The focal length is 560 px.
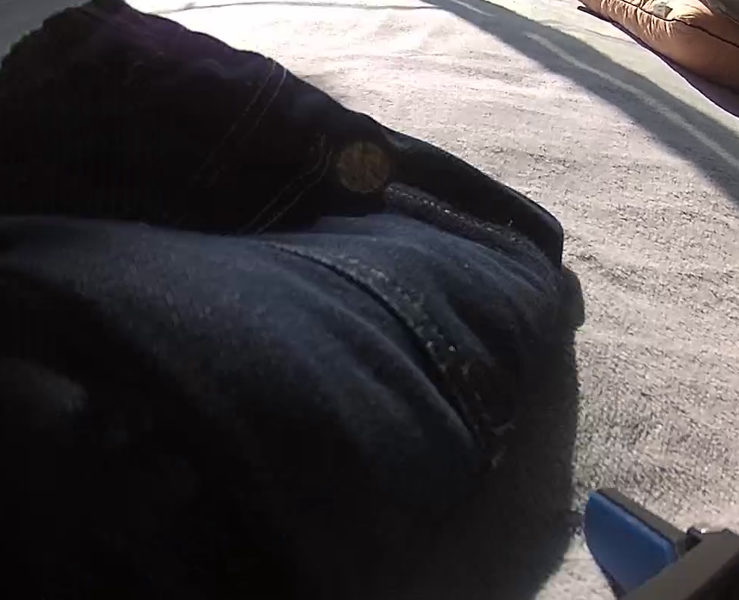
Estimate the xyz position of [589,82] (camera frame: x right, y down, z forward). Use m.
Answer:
(0.200, -0.208, 0.474)

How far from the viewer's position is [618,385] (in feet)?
0.584

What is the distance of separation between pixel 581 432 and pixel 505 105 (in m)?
0.295

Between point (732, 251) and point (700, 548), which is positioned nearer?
point (700, 548)

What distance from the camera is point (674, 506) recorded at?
13.9cm

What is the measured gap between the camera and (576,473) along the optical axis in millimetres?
149

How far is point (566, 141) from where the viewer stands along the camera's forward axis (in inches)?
13.69

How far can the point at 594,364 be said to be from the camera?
0.609 ft

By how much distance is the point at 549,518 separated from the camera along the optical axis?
0.137 meters

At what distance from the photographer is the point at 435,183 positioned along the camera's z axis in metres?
0.156

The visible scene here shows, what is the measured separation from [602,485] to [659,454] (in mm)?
26

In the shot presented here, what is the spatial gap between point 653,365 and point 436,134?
20.3 cm

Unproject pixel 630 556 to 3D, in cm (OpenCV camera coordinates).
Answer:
(5.4, 5.3, 10.0)

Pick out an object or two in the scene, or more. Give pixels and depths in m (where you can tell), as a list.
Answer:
- round brass button (363,165)
- jeans (195,309)
- blanket (709,248): 0.256 m

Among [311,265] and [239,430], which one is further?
[311,265]

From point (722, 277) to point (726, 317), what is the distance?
0.034 metres

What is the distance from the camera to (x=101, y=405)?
0.230 ft

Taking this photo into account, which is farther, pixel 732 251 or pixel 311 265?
pixel 732 251
